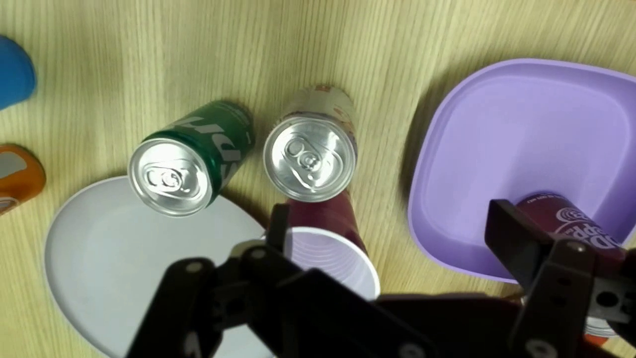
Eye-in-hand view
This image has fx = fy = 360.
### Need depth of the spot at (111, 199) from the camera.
35.3 cm

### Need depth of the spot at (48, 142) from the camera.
34.2 cm

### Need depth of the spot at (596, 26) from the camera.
26.8 cm

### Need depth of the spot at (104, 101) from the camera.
32.2 cm

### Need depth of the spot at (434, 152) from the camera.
31.3 cm

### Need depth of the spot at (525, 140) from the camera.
30.4 cm

